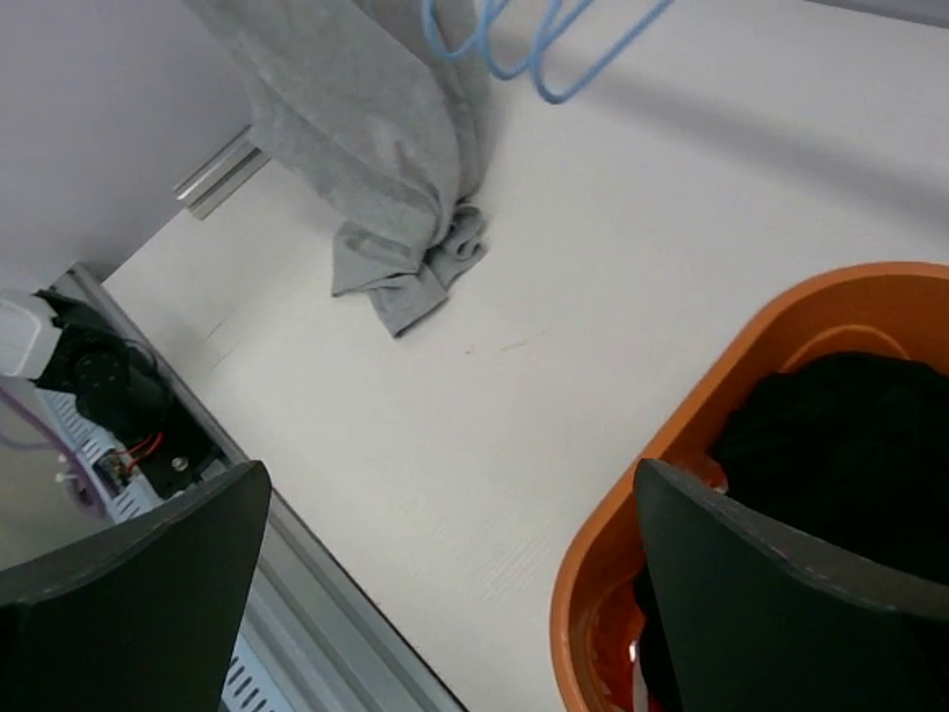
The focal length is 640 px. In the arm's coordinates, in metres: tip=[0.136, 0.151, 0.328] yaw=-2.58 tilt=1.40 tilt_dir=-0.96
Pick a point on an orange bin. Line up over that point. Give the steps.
Orange bin: pixel (902, 310)
Where the gripper would land: (554, 603)
Error right in the image ≈ 0.181 m
Error up in the image ≈ 0.136 m
Image right, in the arm's axes = (cos(yaw), sin(yaw)) = (cos(-2.58), sin(-2.58)) = (-0.846, -0.533)
Image up, in the arm's axes = (-sin(yaw), cos(yaw)) = (0.533, -0.846)
Move = error right · image right + error up · image up = 0.181 · (-0.846, -0.533) + 0.136 · (0.533, -0.846) = (-0.081, -0.212) m
New position = tip + move = (0.136, 0.151) + (-0.081, -0.212) = (0.055, -0.061) m
Length of the move = √((-0.081)² + (-0.212)²) = 0.227 m
Lined up before the move (within 0.02 m)? 0.227 ≥ 0.02, so no
